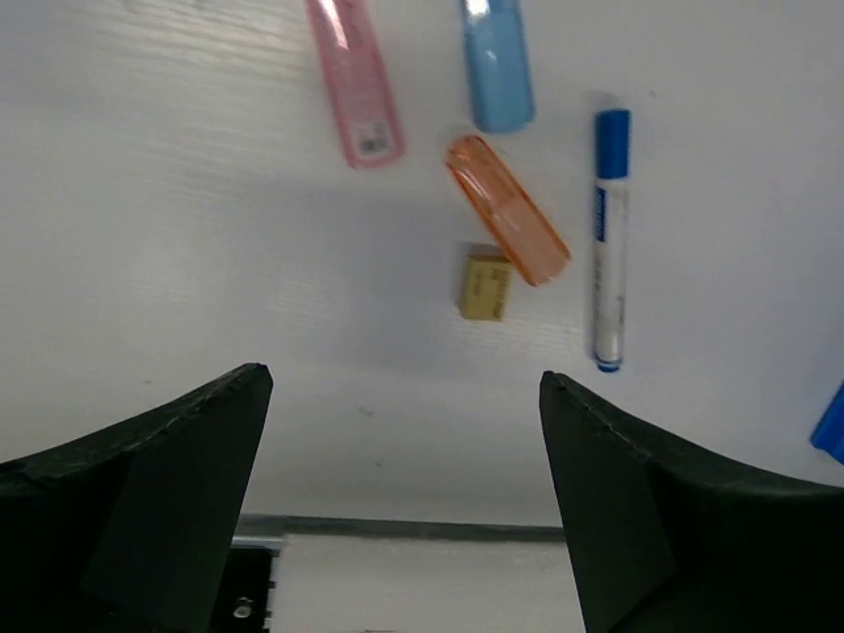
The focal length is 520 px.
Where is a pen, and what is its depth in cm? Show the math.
Position in the image: (608, 238)
Edges: (607, 371), (613, 110)
Size in the image = √((613 − 607)² + (371 − 110)²) = 261 px
Actual size ≈ 14.2 cm
Depth = focal length × actual size / size in the image = 520 × 14.2 / 261 = 28.3 cm
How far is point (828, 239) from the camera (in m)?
0.30
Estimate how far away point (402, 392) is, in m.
0.30
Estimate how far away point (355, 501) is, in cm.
32.8
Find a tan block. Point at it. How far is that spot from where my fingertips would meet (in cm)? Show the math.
Where the fingertips would meet: pixel (400, 379), depth ≈ 14.9 cm
Tan block: pixel (485, 282), depth ≈ 26.5 cm
Forward = object depth − fingertip depth = 26.5 − 14.9 = 11.6 cm
Right of the fingertips ≈ 3.9 cm
Down from the fingertips ≈ -3.6 cm
Total distance = √(forward² + right² + down²) = √(11.6² + 3.9² + (-3.6)²) = 12.8 cm
